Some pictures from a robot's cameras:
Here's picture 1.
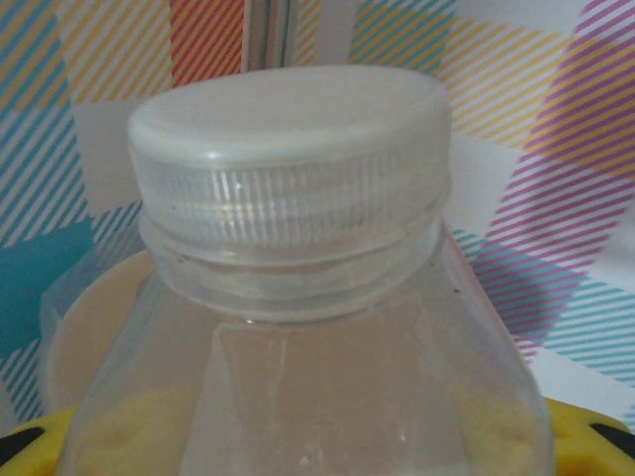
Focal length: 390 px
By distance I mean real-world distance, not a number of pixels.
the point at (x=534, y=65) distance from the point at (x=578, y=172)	0.09 m.
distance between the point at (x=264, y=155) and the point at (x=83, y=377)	0.19 m.
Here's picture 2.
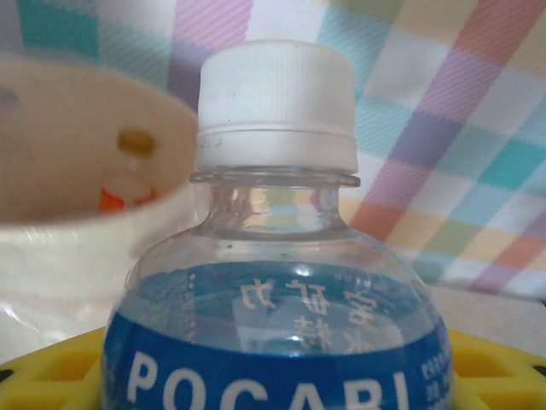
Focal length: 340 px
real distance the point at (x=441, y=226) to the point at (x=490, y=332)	0.24 m.
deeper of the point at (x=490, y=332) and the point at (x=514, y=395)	The point at (x=490, y=332).
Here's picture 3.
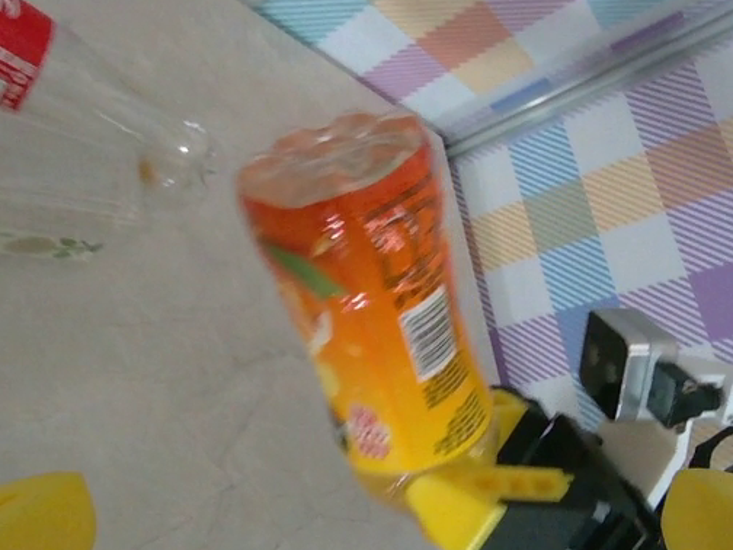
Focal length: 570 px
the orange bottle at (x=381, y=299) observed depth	0.17 m.
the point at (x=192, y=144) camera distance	0.42 m.
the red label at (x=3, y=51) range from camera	0.26 m.
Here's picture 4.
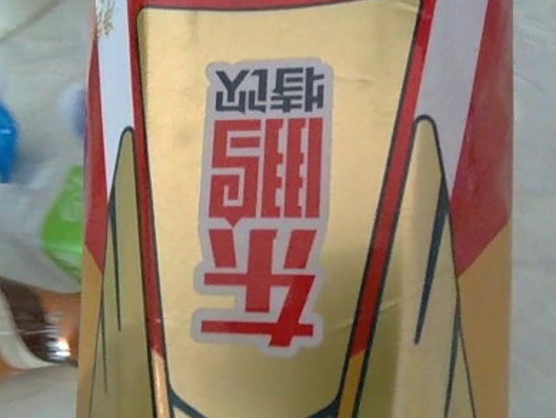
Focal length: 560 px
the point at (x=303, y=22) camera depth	0.07 m.
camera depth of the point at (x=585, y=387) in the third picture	0.28 m.
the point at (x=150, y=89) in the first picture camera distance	0.30 m.
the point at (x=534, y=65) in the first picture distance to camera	0.30 m.
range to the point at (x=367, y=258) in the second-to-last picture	0.16 m.
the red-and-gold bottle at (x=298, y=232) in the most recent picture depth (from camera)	0.06 m.
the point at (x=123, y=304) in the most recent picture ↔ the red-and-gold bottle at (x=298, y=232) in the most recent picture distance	0.02 m.
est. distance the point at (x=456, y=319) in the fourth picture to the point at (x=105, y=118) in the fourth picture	0.05 m.
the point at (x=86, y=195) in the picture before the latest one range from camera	0.28 m.
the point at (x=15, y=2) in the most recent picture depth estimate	0.46 m.
